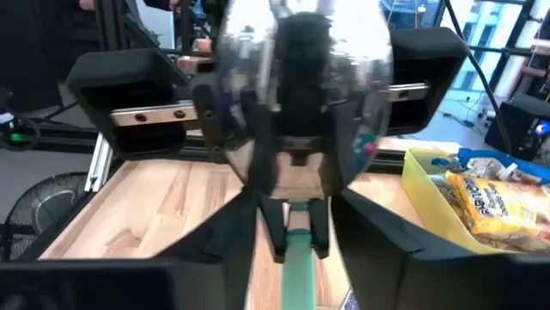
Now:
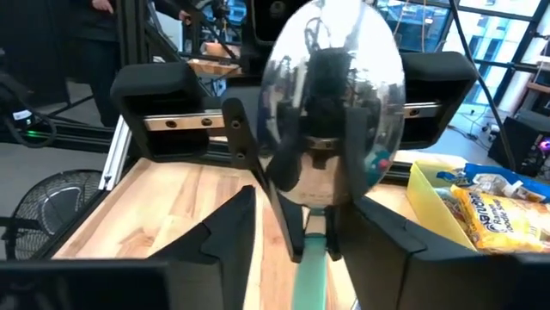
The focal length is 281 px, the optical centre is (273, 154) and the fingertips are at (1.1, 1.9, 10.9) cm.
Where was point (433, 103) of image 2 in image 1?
[422, 84]
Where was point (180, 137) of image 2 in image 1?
[154, 132]
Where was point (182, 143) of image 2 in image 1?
[156, 138]
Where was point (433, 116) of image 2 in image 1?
[422, 99]
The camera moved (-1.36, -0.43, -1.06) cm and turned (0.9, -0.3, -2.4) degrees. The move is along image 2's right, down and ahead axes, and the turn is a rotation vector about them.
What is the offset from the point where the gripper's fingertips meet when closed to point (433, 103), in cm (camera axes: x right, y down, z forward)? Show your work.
Match in image 1: (422, 84)
Lens distortion: small
With the camera's turn undone = (422, 84) rotated by (-0.9, 0.3, 2.4) degrees = (426, 95)
Shift in y = 95 - 103 = -8 px, too small to triangulate
Estimated depth ≈ 15.7 cm
Right of the camera ≈ 9.1 cm
Down from the camera ≈ -2.8 cm
From the fingertips = (right, down, depth) - fingertips = (9.1, -2.8, 15.7) - (1.1, 1.9, 10.9) = (8.0, -4.7, 4.8) cm
If I closed now, would that point be between the fingertips? no
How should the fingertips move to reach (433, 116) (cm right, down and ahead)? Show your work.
Match in image 1: (422, 99)
Lens distortion: small
With the camera's turn undone = (422, 99) rotated by (-0.9, 0.3, 2.4) degrees = (426, 110)
Shift in x = 426 - 433 = -7 px, too small to triangulate
Estimated depth ≈ 16.8 cm
Right of the camera = (x - centre x) * depth / focal length = (433 - 273) * 16.8 / 281 = 9.6 cm
Down from the camera = (y - centre y) * depth / focal length = (116 - 154) * 16.8 / 281 = -2.3 cm
From the fingertips = (right, down, depth) - fingertips = (9.6, -2.3, 16.8) - (1.1, 1.9, 10.9) = (8.5, -4.2, 5.9) cm
If I closed now, would that point be between the fingertips? no
